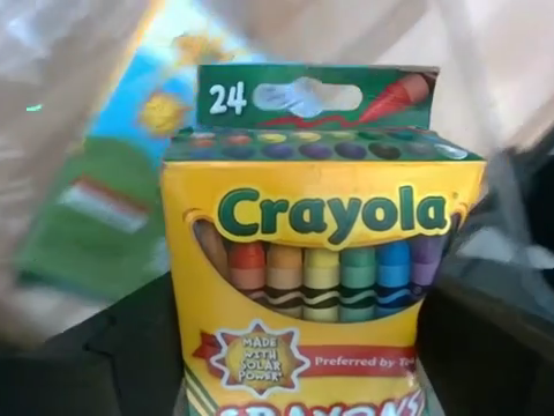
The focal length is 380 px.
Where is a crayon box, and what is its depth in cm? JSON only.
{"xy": [321, 194], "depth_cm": 7.7}
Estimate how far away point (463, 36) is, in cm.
20.0
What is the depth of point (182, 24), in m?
0.141
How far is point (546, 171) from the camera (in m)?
0.269
